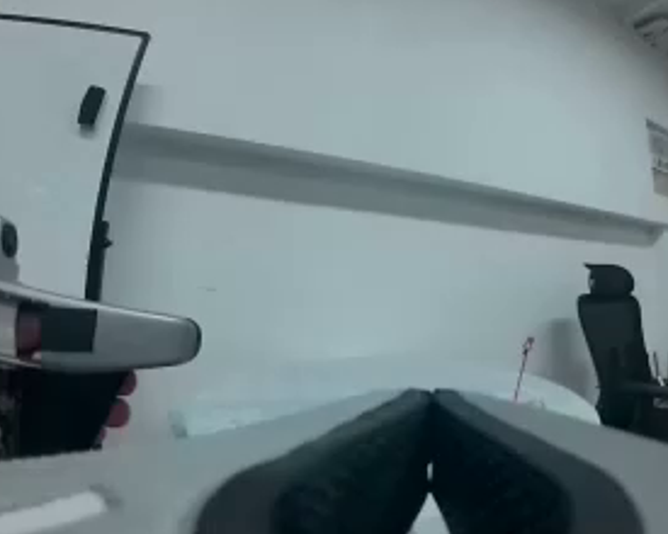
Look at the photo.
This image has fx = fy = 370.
Looking at the surface at (275,161) and the surface at (567,248), what sits nearer the lens is the surface at (275,161).
The real-world distance between the surface at (353,49) and the surface at (246,205) is approximately 0.73m.
The distance between the lens and the surface at (353,49) is 1.29m.
The distance from the camera to the surface at (246,205) is 1.36m.
Along the camera's viewing axis, the surface at (421,117) is 1.36m out.
The distance from the surface at (421,117) to the surface at (506,3) is 0.98m.
